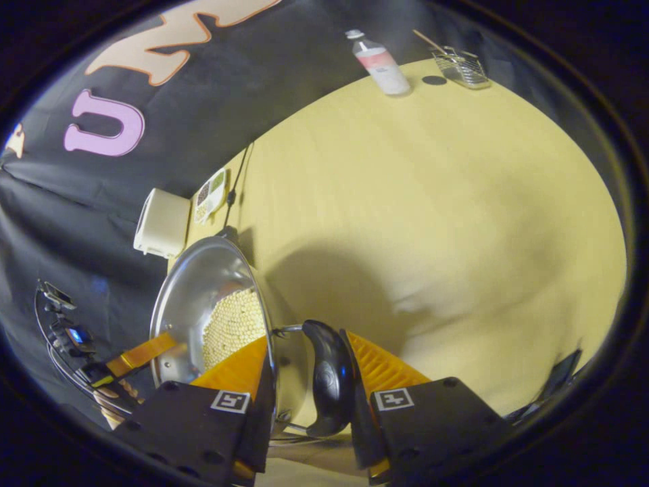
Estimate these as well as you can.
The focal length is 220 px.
<question>The point at x=181, y=107 or the point at x=266, y=300: which one is farther away from the camera?</question>
<answer>The point at x=181, y=107.</answer>
<question>Say the depth of the point at x=439, y=377. (in meters)</question>
<answer>0.178 metres.</answer>
<question>Is the camera closer to the point at x=155, y=378 than to the point at x=129, y=222? (Y/N)</question>
<answer>Y.</answer>
<question>For this image, determine the depth of the point at x=330, y=318. (in meters)</question>
<answer>0.283 metres.</answer>
<question>From the camera, how far is the point at x=183, y=194? (in meters)</question>
<answer>0.659 metres.</answer>
<question>how far is it the point at x=330, y=318 to the point at x=155, y=378
(in meters)</question>
<answer>0.280 metres.</answer>
<question>If you stretched a string from the point at x=129, y=222 straight to the point at x=181, y=107, how long would it be? (in meters)</question>
<answer>0.667 metres.</answer>
